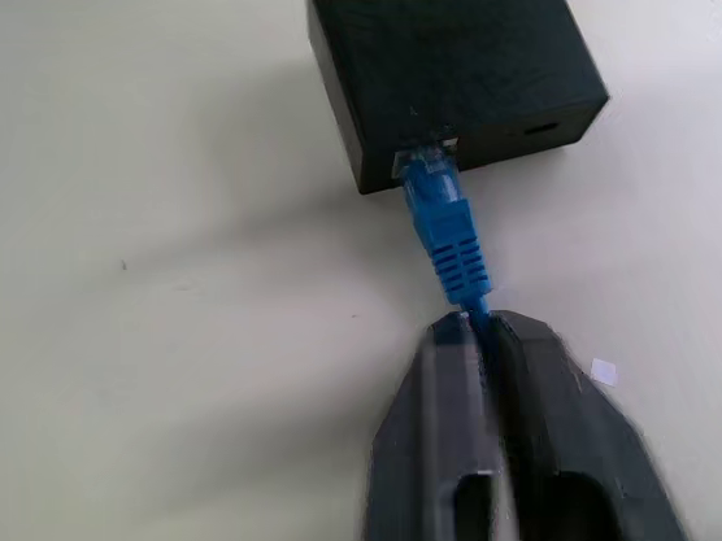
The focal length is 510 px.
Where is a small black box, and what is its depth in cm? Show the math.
Location: (448, 73)
Opposite edges: (329, 99), (581, 38)
Apparent span = sqrt((581 - 329)^2 + (99 - 38)^2) = 259 px
Actual span: about 5.3 cm
Depth = focal length * actual span / apparent span = 510 * 5.3 / 259 = 10.4 cm
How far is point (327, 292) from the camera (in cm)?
10.7
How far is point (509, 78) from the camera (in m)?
0.099
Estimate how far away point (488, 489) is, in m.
0.064
